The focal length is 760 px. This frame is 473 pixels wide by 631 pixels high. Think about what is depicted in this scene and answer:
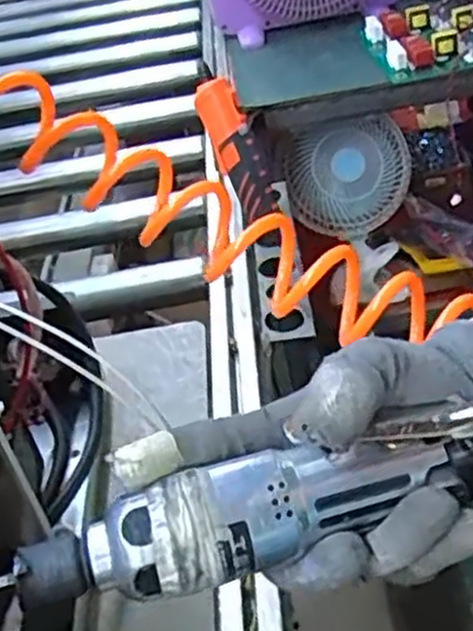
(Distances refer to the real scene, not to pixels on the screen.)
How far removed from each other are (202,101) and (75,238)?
26.0 centimetres

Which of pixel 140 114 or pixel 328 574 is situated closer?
pixel 328 574

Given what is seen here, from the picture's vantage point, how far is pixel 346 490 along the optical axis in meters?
0.285

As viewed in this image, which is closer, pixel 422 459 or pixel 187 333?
pixel 422 459

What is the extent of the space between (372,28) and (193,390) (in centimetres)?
67.6

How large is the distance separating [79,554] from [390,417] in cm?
12.5

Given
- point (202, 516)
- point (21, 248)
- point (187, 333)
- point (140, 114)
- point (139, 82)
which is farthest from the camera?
point (139, 82)

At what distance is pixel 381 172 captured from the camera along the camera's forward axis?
45.16 inches

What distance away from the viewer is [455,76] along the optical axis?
986 mm

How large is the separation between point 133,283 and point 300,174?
434mm

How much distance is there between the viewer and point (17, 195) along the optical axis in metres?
1.059

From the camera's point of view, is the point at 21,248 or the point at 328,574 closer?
the point at 328,574

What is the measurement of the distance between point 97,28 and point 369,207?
67.3cm

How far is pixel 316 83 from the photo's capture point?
3.306 ft

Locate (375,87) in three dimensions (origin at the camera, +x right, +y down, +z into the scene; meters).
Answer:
(0.189, -0.311, 0.995)

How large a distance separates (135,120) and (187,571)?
0.958m

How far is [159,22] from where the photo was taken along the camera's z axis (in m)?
1.439

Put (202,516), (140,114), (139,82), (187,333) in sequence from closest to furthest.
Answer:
(202,516) → (187,333) → (140,114) → (139,82)

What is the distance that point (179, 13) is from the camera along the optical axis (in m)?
1.453

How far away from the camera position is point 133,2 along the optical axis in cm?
153.1

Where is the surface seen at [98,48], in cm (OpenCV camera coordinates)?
(-25.4, -49.4, 137.9)

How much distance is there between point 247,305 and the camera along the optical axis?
2.359 ft

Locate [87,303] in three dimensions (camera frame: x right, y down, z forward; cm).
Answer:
(-15.8, -1.5, 82.4)
